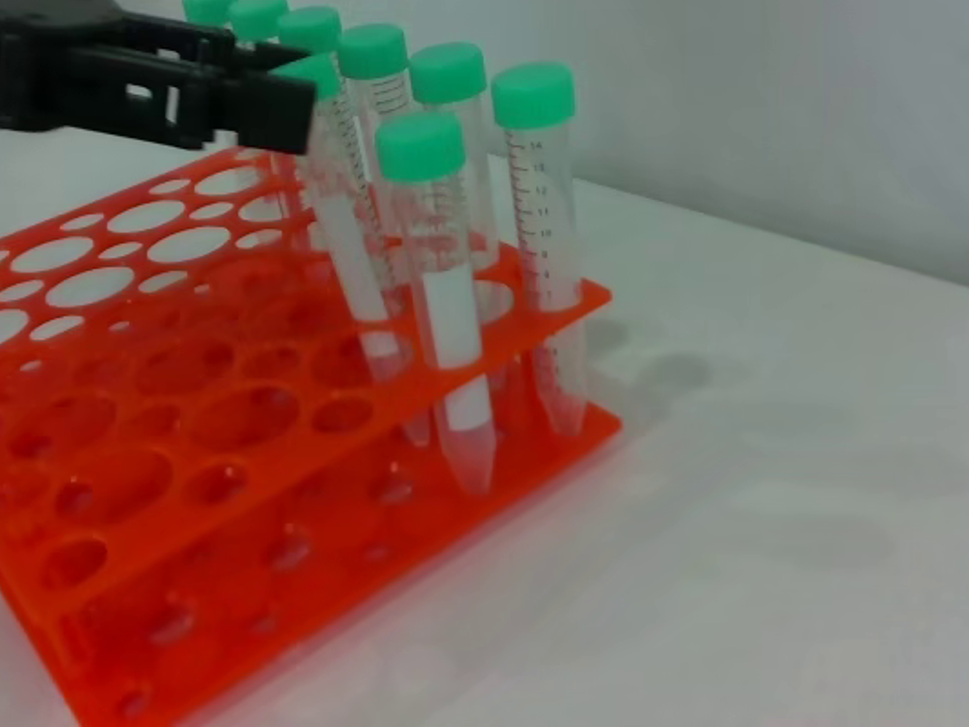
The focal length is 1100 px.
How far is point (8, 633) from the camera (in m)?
0.301
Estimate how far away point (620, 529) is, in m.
0.302
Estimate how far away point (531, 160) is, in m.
0.284
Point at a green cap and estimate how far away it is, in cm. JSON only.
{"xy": [419, 146], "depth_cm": 25.5}
